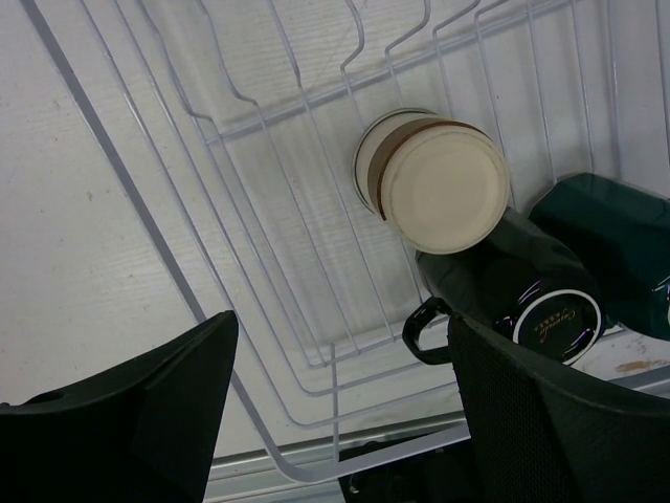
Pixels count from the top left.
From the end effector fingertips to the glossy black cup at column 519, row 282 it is 4 inches.
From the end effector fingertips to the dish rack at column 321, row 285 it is 7 inches.
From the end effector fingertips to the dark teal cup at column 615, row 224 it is 7 inches.
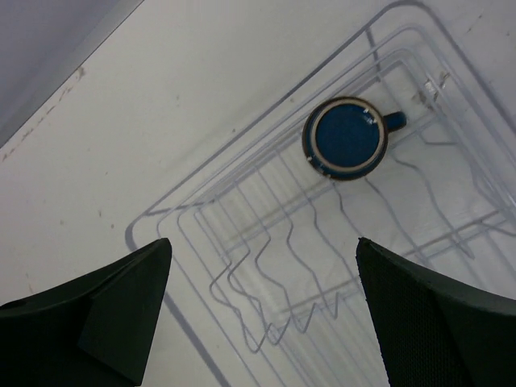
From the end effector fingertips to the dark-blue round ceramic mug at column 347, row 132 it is 5 inches.
